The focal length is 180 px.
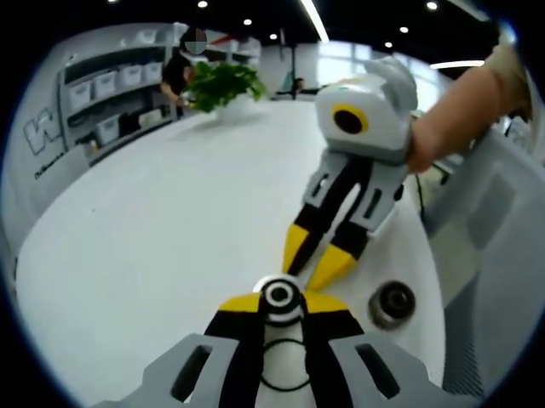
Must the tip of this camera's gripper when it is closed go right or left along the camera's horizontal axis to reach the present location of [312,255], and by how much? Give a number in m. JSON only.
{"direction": "right", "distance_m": 0.029}

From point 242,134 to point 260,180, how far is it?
31.0 cm

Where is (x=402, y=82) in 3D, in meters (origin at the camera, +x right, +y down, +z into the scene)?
(0.085, -0.088, 0.080)

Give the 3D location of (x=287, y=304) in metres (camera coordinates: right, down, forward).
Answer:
(0.005, 0.068, 0.116)

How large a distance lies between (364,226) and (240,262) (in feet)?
0.39

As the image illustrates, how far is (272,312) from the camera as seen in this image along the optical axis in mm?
113

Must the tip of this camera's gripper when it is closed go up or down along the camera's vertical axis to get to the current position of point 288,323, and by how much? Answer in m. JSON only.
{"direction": "down", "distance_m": 0.026}

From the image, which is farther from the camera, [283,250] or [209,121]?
[209,121]

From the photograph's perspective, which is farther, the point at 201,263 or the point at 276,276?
the point at 201,263

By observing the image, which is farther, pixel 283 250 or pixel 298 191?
pixel 298 191

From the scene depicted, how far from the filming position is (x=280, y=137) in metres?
0.48

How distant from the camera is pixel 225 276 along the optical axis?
0.512ft

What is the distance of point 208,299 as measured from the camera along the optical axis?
0.447ft

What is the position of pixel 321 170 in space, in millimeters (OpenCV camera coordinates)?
(39, -37, 165)

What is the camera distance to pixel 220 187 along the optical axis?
277 mm

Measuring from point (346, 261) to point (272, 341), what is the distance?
82 millimetres

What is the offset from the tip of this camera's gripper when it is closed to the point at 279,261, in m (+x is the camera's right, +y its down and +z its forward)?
(-0.003, -0.008, 0.055)

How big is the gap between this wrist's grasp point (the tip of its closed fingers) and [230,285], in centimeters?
5.9

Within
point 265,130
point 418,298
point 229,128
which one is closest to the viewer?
point 418,298

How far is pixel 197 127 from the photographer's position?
27.85 inches

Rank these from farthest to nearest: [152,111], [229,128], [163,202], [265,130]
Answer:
1. [152,111]
2. [229,128]
3. [265,130]
4. [163,202]

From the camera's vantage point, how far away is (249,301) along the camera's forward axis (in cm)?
9.3

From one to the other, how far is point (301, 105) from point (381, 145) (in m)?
1.26

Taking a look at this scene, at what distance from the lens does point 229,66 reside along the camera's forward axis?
0.53m

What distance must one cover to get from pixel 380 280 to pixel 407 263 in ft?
0.15

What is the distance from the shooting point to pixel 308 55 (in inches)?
127.20

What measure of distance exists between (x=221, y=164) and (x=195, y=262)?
234 millimetres
